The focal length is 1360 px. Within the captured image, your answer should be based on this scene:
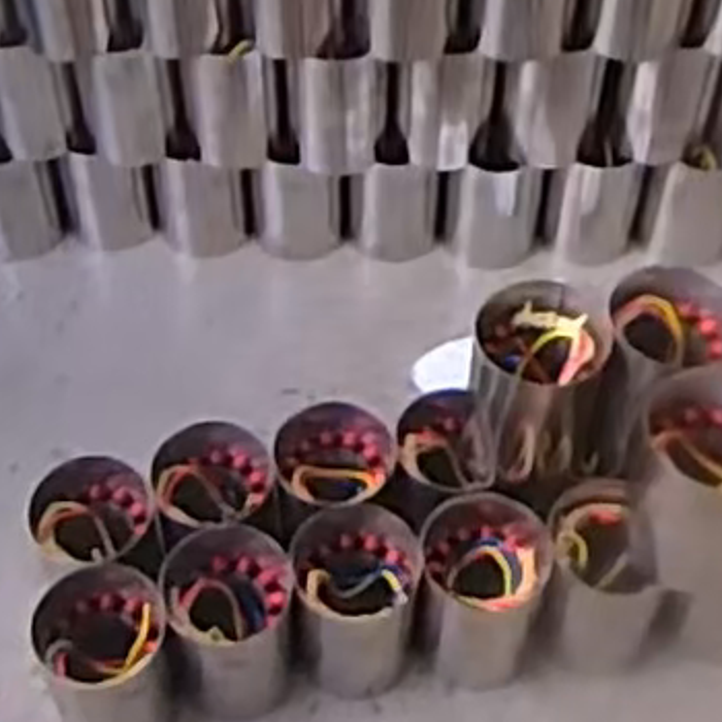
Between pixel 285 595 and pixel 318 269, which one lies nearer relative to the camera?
pixel 285 595

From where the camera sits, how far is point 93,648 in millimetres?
949

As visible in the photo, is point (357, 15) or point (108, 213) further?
point (108, 213)

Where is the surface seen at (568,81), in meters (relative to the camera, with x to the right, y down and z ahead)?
(0.170, -0.230, 1.116)

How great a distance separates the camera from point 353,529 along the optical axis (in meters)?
0.986

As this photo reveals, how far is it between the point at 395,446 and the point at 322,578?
0.388ft

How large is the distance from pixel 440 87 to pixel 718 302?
0.311 m

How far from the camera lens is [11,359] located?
1.174 meters

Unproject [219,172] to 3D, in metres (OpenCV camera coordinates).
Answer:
(-0.126, -0.168, 1.202)

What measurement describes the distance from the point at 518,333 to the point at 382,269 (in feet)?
1.150

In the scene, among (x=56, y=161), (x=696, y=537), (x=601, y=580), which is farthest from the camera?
(x=56, y=161)

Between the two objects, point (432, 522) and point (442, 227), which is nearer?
point (432, 522)

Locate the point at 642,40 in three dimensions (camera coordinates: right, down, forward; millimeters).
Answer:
(225, -257, 1089)

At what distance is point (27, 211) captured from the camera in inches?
48.79

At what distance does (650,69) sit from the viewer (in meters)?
1.116

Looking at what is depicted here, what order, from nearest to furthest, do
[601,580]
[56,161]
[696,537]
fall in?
[696,537], [601,580], [56,161]

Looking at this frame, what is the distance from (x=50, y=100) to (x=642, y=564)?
611 mm

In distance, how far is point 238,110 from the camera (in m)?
1.139

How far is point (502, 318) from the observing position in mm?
949

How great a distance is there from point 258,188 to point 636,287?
1.304 feet

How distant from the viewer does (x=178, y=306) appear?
4.215 feet

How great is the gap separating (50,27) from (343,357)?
0.394m

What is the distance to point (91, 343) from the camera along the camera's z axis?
1189 millimetres
